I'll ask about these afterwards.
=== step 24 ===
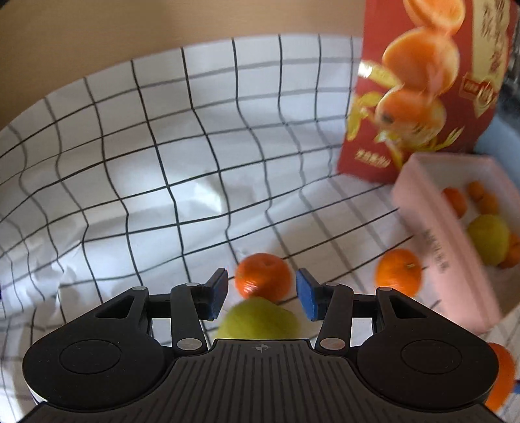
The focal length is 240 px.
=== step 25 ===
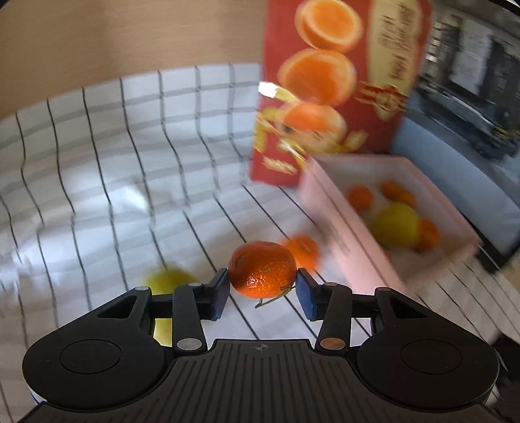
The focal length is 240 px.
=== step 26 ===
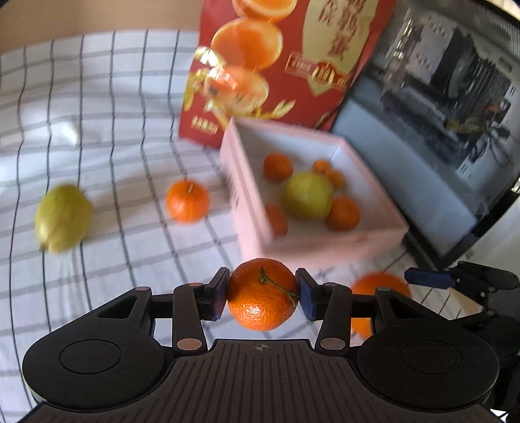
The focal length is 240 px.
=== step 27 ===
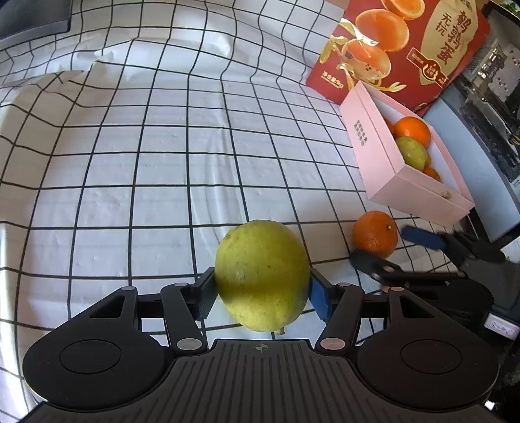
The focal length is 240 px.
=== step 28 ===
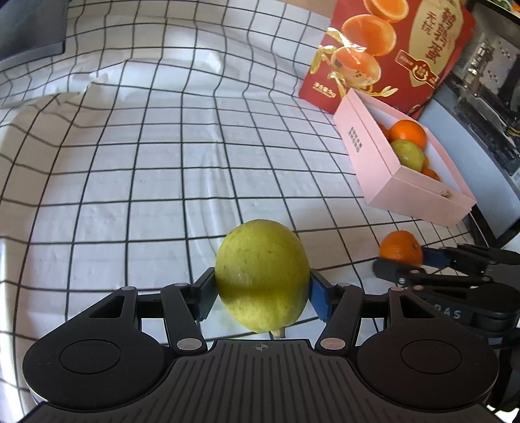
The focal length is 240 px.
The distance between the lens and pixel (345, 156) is 32cm.
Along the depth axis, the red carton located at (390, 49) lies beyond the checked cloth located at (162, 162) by 6cm.
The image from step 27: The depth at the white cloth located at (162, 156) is 21cm.
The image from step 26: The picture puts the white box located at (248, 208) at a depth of 23cm.
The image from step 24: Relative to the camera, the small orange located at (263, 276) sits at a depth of 17cm.
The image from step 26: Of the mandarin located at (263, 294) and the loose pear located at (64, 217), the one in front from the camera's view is the mandarin.
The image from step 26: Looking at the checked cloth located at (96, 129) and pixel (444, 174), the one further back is pixel (444, 174).
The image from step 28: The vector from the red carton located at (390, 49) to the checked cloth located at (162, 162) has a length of 37cm.
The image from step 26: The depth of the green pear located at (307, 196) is 27cm.
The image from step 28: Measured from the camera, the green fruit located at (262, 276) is 12cm away.
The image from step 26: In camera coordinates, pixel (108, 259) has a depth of 20cm.
